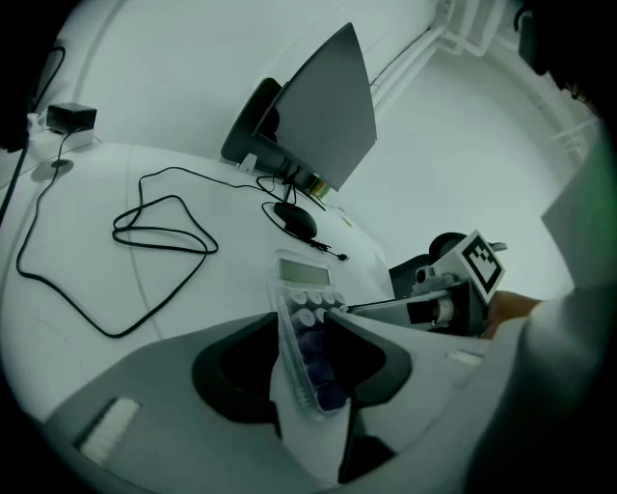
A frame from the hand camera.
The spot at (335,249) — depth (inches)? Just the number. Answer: 14.7
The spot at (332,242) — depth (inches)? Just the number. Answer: 15.6
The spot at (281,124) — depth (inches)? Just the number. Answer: 10.4
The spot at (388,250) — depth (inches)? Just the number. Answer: 43.4
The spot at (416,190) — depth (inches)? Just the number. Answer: 36.2
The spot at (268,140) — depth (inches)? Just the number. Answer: 10.8
